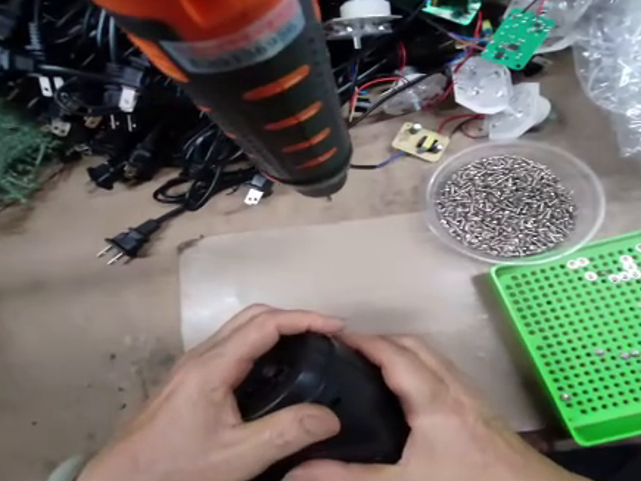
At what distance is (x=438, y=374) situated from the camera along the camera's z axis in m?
0.252

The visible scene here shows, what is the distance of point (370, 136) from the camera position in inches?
14.88

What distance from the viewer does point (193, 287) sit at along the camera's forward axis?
1.241ft

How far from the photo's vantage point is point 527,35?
0.281 meters

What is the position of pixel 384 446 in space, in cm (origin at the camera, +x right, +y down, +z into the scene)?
(3.4, 14.2, 24.5)

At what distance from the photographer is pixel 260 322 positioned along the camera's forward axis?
0.828 feet

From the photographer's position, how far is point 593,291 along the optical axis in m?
0.312

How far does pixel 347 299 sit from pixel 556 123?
24.7 cm

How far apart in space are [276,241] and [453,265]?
0.138 meters

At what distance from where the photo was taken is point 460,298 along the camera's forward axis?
333 millimetres

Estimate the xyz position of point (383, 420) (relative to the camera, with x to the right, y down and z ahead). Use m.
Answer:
(0.034, 0.127, 0.249)

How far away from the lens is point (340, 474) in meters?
0.235

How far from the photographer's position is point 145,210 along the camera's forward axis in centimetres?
40.2

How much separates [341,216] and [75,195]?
0.773 ft

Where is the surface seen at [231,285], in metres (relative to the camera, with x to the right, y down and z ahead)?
(-0.068, 0.046, 0.372)

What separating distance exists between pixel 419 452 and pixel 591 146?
0.307m
